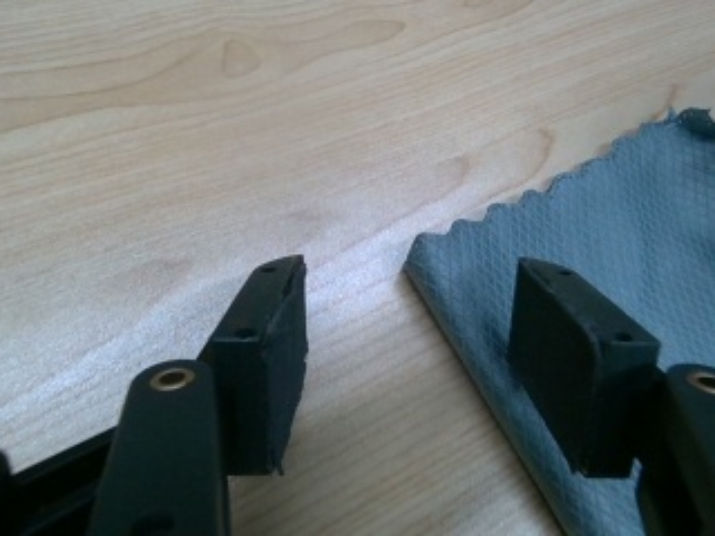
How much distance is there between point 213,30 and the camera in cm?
14.7

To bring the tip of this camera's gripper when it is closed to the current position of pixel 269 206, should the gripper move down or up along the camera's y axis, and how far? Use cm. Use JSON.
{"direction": "up", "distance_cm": 2.3}

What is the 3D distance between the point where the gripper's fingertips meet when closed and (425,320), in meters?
0.008

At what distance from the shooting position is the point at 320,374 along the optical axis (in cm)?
10.8

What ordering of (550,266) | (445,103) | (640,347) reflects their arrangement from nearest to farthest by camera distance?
(640,347), (550,266), (445,103)

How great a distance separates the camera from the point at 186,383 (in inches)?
2.56

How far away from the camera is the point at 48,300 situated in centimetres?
10.4

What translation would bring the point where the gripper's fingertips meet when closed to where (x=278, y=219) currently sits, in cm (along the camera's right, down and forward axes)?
(-3.1, -2.0, 0.9)

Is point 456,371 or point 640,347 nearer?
point 640,347

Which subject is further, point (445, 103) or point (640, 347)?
point (445, 103)

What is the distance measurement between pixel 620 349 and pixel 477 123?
0.330ft

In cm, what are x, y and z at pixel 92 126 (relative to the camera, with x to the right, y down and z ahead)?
(-6.8, -3.7, 12.5)

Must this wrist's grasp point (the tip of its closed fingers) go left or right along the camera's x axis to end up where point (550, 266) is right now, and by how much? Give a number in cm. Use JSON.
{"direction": "right", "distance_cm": 2.5}

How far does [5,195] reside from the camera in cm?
11.3

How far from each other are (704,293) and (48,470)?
0.144 metres

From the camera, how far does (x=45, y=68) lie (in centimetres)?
13.0

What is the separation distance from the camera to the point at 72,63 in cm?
13.2

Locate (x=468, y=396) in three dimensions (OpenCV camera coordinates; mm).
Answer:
(25, 29, 110)

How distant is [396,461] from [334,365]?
0.96 inches

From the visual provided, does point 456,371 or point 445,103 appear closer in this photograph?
point 456,371

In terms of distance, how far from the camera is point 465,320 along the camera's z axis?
0.335 ft

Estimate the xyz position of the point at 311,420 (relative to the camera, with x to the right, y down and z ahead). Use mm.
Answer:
(-10, 32, 103)

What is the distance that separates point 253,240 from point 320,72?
0.061 metres

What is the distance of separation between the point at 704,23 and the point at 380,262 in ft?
0.614

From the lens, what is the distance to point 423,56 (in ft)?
0.521

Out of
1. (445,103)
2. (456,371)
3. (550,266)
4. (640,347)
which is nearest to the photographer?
(640,347)

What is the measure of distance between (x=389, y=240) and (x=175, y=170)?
5.7cm
